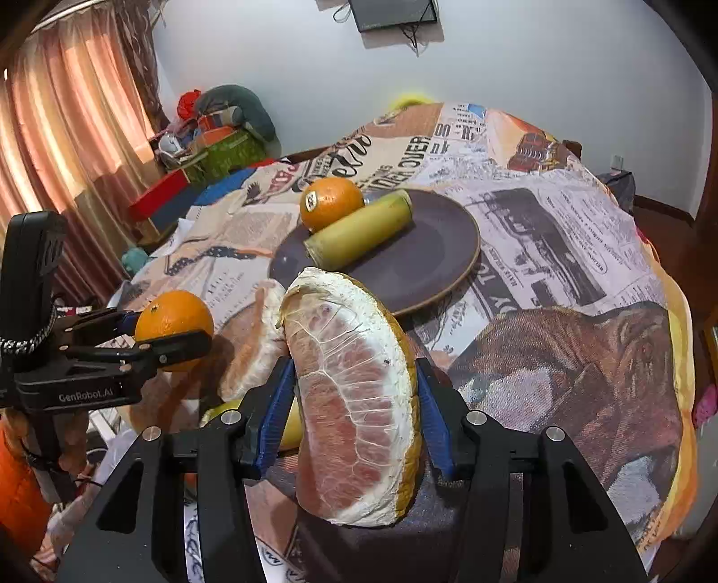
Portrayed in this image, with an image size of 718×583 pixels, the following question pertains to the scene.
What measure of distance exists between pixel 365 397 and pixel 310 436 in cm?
3.0

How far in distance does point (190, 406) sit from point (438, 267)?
0.721 ft

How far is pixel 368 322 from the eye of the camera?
107 mm

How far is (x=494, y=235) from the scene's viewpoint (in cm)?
23.1

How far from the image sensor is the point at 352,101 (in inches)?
50.10

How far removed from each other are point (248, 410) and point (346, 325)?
49 millimetres

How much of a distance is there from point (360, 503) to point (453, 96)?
1592mm

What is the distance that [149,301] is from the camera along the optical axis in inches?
11.59

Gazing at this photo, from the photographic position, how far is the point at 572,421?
0.12 metres

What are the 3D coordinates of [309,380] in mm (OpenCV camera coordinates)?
(-17, 33, 108)

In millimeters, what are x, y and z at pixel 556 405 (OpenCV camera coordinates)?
(122, 64, 122)

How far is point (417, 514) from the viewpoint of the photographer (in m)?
0.10

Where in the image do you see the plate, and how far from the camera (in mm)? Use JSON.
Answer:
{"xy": [431, 269], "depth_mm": 210}

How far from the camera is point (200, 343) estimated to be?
0.520 feet

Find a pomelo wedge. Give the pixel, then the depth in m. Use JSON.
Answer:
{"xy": [355, 404], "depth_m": 0.097}

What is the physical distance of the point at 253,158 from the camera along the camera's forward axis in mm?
1538

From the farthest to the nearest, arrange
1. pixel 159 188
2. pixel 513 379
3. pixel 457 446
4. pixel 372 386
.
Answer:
pixel 159 188, pixel 513 379, pixel 372 386, pixel 457 446

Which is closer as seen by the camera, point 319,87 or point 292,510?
point 292,510

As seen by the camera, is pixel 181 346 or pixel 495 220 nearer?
pixel 181 346
